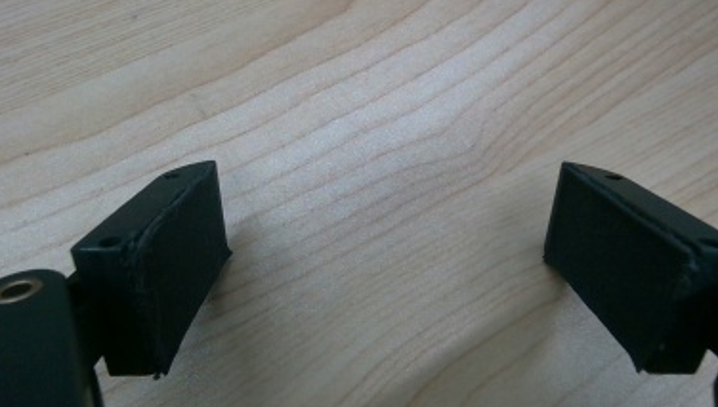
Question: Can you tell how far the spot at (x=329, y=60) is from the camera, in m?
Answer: 0.128 meters

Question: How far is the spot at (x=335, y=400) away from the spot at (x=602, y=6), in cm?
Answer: 14.9 centimeters

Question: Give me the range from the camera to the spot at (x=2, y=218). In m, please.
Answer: 0.107 meters

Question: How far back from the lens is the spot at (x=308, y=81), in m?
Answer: 0.125 meters

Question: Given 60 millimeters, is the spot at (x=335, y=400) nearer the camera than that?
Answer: no

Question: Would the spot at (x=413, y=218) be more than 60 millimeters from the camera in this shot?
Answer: yes

